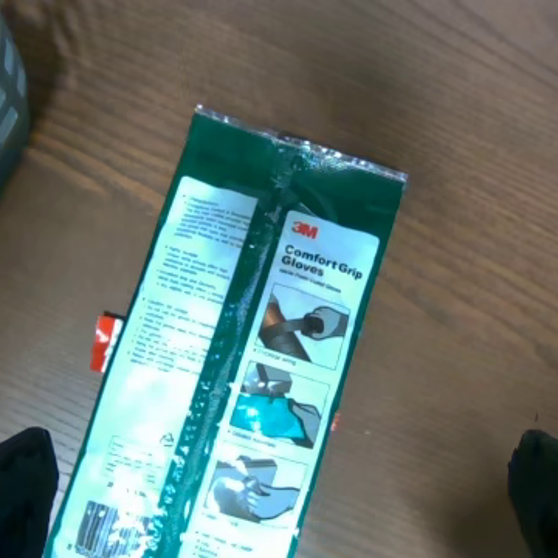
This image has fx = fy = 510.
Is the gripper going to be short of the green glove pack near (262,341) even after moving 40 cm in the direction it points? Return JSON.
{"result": false}
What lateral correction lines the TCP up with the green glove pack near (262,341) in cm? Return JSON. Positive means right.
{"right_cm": -1.0}
